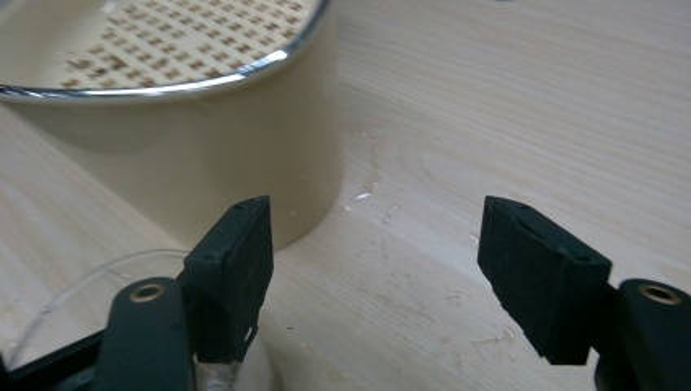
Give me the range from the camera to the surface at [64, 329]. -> 19.5 cm
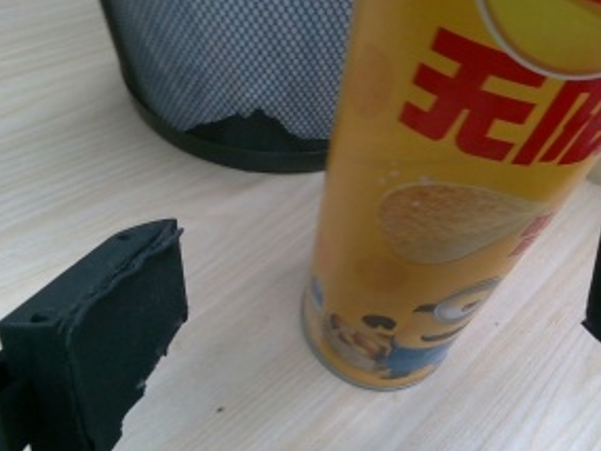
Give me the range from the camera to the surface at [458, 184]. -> 10.2 cm
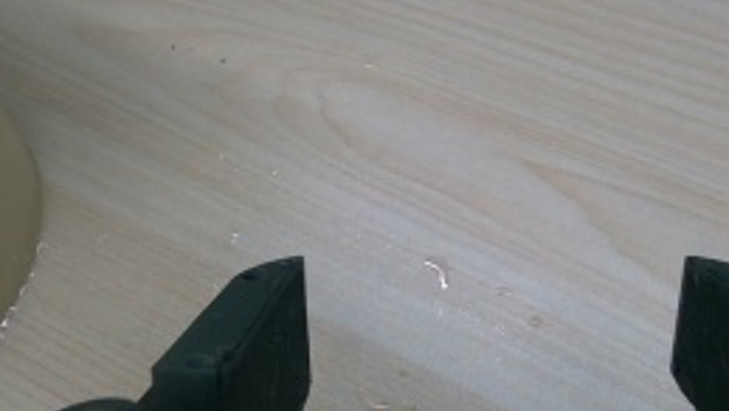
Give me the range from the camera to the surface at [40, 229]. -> 17.1 cm
